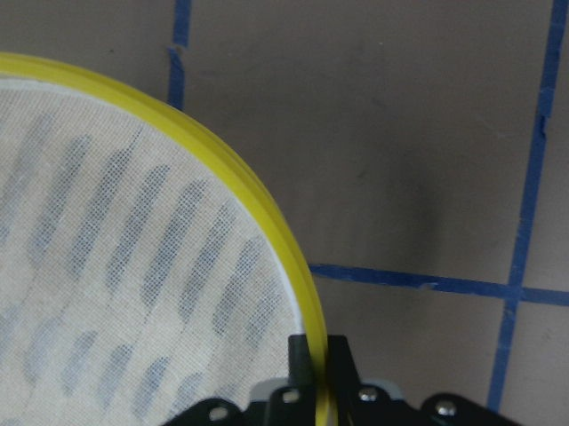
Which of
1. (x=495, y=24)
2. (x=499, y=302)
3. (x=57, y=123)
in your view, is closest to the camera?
(x=57, y=123)

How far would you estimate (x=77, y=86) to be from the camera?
0.438ft

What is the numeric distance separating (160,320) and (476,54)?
24.3 centimetres

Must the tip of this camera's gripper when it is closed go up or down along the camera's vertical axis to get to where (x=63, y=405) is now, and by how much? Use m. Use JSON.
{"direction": "down", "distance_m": 0.025}

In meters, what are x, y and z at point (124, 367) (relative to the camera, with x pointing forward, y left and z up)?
(0.174, 0.068, -0.065)

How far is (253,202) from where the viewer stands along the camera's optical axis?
0.14m

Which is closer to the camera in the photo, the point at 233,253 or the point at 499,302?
the point at 233,253

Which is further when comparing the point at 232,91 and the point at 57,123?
the point at 232,91

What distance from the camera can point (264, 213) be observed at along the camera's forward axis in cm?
13.6

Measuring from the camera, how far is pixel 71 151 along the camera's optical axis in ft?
0.52

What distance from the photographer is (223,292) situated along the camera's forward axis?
17.0cm

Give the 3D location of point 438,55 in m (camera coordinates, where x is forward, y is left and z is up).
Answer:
(0.262, -0.096, 0.100)

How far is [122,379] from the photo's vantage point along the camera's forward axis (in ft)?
0.57

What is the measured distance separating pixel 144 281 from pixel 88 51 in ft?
0.57

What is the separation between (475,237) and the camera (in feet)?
0.90

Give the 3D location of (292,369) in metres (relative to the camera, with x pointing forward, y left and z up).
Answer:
(0.132, -0.002, -0.050)

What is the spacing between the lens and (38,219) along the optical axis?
16.5 cm

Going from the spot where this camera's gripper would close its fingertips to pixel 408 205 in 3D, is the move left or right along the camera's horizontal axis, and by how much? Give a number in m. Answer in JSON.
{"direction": "right", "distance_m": 0.068}

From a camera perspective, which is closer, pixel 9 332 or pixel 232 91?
pixel 9 332

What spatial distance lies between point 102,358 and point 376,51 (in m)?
0.23

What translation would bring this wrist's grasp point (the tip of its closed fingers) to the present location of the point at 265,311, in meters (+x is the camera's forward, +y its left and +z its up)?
(0.007, 0.020, 0.018)

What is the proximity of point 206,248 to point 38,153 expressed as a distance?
0.07 metres

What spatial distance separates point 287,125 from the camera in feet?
0.87

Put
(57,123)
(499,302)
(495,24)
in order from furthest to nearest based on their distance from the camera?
(499,302) > (495,24) > (57,123)

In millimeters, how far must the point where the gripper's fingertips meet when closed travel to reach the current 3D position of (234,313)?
38

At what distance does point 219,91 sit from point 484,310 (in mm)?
229

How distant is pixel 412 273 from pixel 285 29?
0.18m
